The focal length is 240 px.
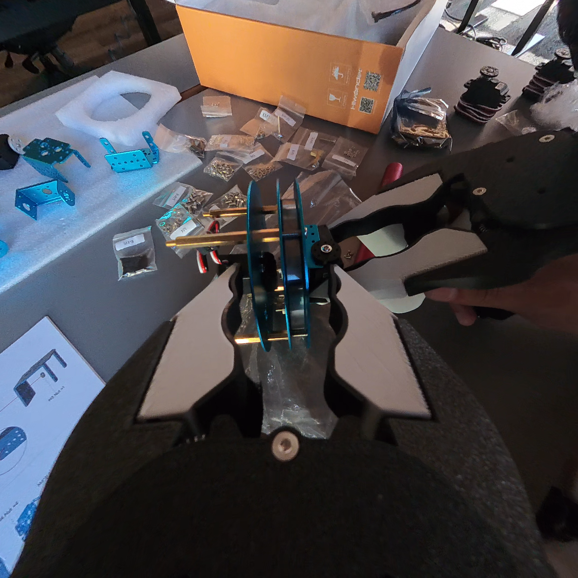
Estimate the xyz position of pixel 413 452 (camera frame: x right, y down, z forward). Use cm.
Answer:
(2.8, 3.6, 5.4)

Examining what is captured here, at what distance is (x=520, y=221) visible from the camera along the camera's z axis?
113 millimetres

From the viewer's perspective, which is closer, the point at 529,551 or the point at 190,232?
the point at 529,551

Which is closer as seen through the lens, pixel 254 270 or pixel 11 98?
pixel 254 270

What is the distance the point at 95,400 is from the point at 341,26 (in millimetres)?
476

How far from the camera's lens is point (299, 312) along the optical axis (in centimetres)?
13.9

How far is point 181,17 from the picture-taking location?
1.011 feet

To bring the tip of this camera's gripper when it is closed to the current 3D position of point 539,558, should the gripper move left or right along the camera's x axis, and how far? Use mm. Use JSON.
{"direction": "right", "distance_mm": 42}

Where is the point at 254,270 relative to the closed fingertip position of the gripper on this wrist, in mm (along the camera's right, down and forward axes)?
(-18, 5, -30)

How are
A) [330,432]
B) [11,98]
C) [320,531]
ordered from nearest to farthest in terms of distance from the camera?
[320,531], [330,432], [11,98]

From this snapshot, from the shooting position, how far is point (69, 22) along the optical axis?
1.178 metres

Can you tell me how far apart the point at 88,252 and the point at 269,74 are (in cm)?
31.1

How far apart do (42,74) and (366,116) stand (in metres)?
2.016

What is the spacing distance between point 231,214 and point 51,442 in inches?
8.98

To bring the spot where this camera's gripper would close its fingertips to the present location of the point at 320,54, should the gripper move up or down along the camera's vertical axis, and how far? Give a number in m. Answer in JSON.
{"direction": "up", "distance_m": 0.250}

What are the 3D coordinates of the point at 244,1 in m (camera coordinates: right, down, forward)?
(-0.061, -0.396, 0.334)

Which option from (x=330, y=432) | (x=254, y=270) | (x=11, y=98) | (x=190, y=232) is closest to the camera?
(x=254, y=270)

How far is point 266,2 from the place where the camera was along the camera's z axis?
1.297ft

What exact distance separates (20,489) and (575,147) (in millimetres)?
407

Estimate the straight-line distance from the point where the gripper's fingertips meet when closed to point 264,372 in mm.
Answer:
105

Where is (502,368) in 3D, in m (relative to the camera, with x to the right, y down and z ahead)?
(0.182, 0.068, 0.207)

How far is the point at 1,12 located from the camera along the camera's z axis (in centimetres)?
67.2

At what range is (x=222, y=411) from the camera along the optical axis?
69 mm

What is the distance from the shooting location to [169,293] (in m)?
0.239

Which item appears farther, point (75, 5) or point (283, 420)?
point (75, 5)

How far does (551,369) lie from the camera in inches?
8.09

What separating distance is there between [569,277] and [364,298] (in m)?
0.129
